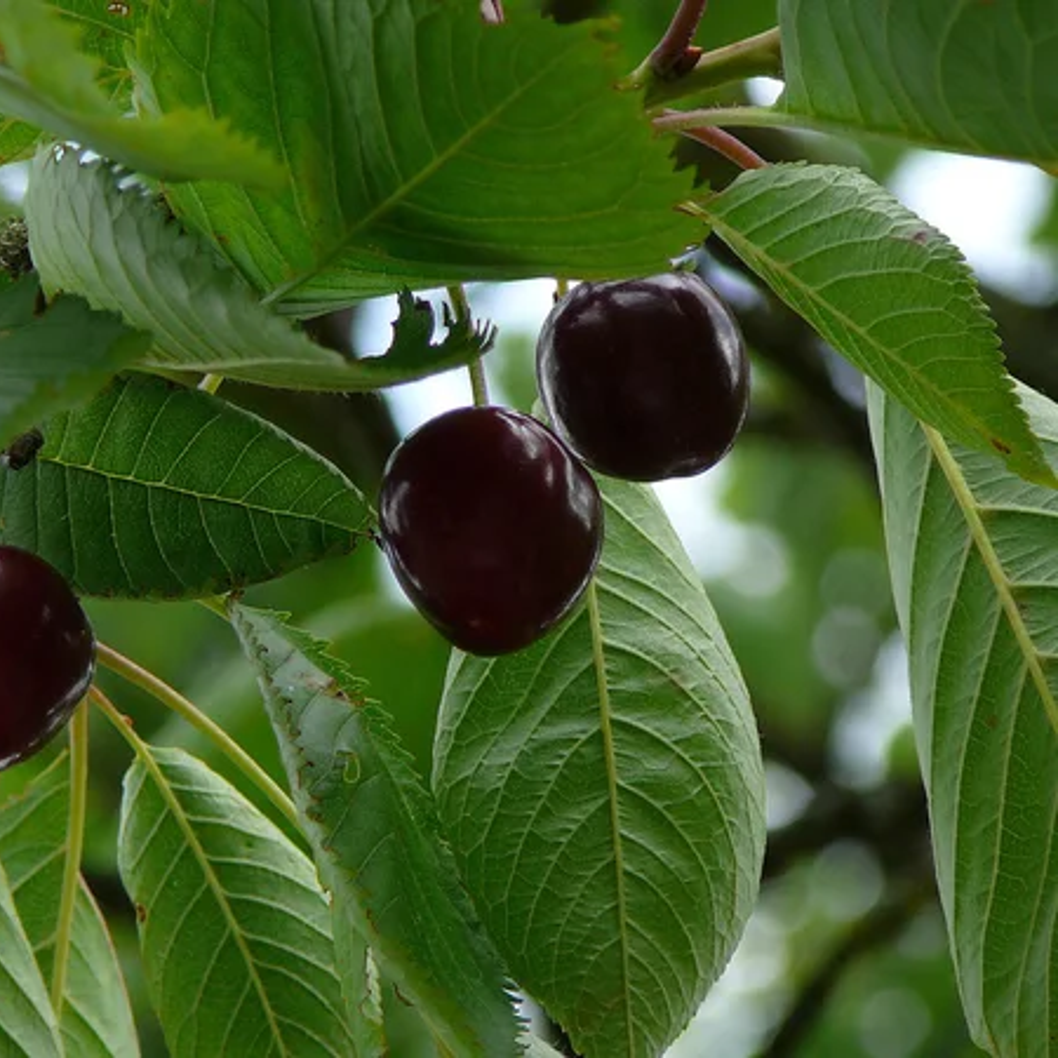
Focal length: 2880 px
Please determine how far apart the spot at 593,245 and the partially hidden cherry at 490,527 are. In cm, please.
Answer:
My estimate is 4.0 centimetres.
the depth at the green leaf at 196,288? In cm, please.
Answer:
Depth: 23.1 centimetres.
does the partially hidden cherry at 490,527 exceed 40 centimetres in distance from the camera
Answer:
No
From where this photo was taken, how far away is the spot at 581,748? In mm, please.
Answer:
313 millimetres or so.
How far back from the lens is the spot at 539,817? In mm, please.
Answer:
It's about 307 millimetres away.
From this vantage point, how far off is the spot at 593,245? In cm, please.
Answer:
About 24.2 centimetres from the camera.
